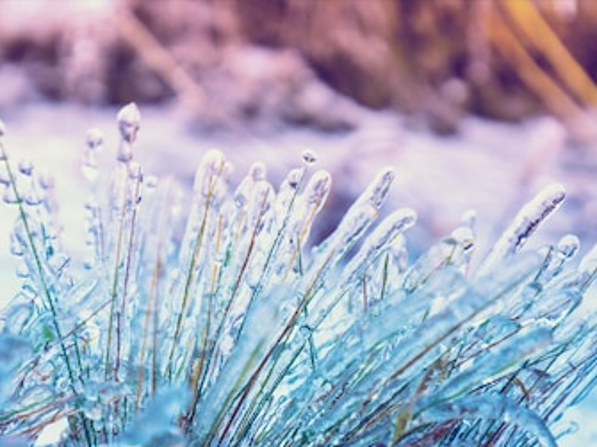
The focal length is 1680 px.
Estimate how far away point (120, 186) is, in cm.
54.9
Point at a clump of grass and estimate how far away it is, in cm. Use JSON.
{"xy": [305, 351], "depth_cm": 56.3}
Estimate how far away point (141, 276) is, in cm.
53.7
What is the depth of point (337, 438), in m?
0.548
